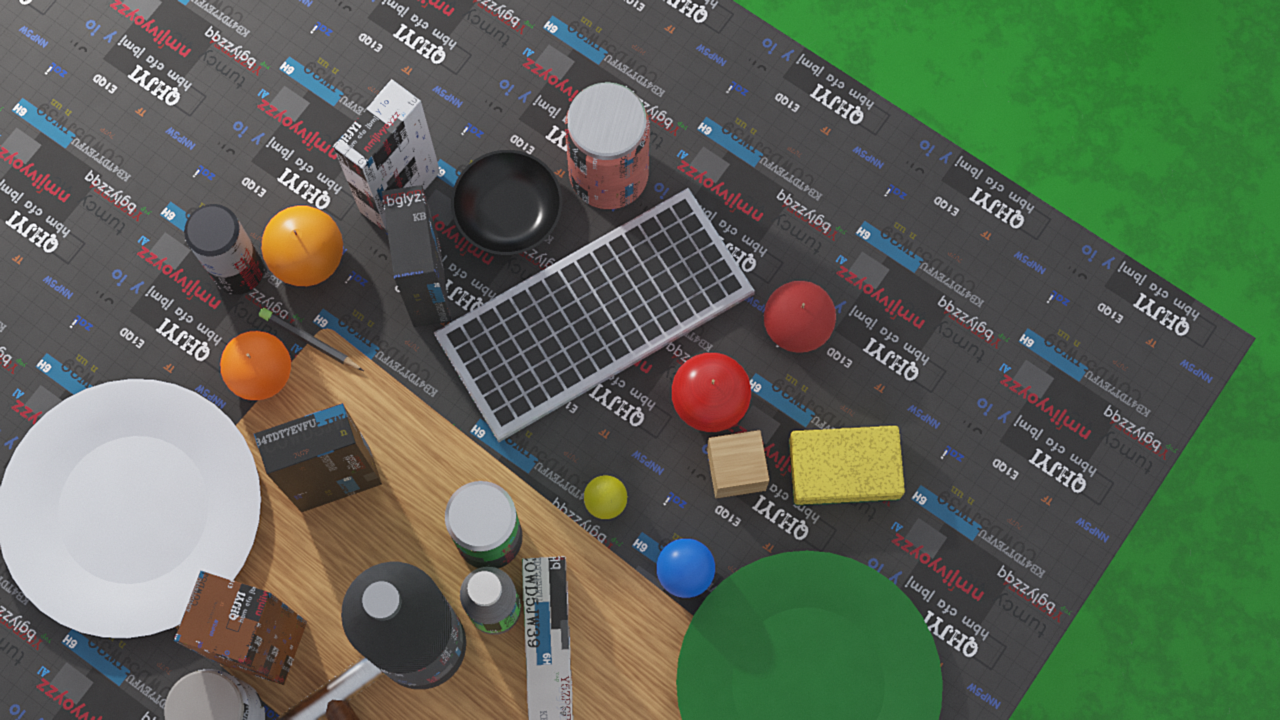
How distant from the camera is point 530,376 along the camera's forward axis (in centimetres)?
193.0

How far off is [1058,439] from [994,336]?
12.2 centimetres

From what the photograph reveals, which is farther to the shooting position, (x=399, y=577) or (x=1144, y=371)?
(x=1144, y=371)

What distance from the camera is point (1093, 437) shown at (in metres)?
1.933

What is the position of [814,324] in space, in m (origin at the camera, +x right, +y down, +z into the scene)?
(0.172, -0.035, 1.898)

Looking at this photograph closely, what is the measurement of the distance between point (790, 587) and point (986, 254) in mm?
404

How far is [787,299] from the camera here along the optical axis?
1903 mm

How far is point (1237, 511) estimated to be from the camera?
2740 millimetres

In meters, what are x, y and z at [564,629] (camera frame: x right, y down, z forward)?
(-0.072, 0.258, 1.842)

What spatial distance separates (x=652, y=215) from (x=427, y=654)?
0.546 m

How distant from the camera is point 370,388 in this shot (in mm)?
1943

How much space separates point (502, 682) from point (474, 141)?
0.561 metres

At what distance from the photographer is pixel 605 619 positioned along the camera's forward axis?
6.180 ft

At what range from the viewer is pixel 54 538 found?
6.222 ft

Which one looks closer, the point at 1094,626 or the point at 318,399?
the point at 318,399

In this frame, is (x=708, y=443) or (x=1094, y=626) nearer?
(x=708, y=443)

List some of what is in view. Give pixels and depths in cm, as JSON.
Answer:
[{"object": "bottle", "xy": [490, 600], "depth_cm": 175.1}, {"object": "ball", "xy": [605, 497], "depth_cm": 187.2}]

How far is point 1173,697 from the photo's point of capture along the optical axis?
8.764 ft
